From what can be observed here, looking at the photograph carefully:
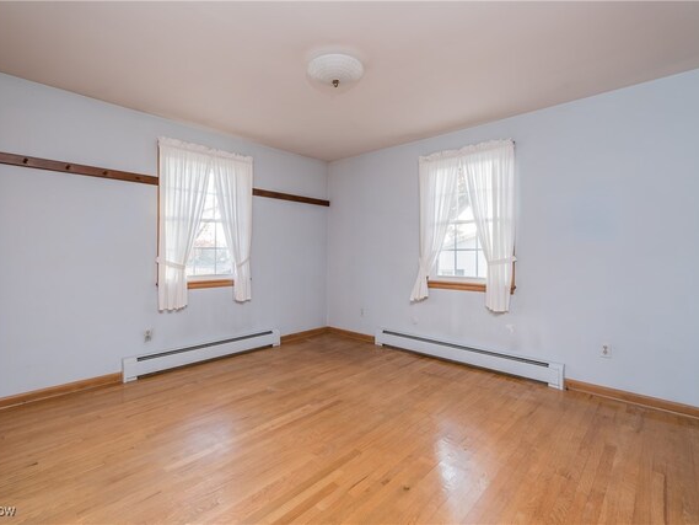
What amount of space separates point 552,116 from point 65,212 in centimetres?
465

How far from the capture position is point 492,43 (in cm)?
236

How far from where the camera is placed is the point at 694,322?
2774mm

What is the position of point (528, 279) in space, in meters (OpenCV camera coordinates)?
(1.83, 0.18, 3.58)

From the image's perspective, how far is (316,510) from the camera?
168 centimetres

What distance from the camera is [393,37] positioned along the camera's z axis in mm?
2277

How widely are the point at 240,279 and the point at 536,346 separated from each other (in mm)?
3396

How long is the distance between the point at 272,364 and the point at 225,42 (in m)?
3.12

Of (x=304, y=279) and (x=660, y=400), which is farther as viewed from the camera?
(x=304, y=279)

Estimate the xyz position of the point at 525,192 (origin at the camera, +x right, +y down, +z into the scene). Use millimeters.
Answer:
(1799, -718, 3587)

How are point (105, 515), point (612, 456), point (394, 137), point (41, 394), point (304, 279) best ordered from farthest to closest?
point (304, 279) → point (394, 137) → point (41, 394) → point (612, 456) → point (105, 515)

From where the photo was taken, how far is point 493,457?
2.16 m

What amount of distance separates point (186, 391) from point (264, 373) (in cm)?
79

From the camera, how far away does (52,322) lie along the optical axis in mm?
2943

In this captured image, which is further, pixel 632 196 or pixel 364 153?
pixel 364 153

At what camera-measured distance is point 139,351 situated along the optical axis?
348cm

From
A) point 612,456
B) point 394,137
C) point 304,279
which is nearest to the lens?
point 612,456

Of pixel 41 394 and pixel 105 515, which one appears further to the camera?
pixel 41 394

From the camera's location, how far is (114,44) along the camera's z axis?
2.35m

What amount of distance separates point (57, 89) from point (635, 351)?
550 cm

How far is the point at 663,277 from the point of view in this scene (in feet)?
9.47

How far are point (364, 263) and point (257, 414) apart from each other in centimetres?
281

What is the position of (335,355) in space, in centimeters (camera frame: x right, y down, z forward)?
(-17, 116, 428)
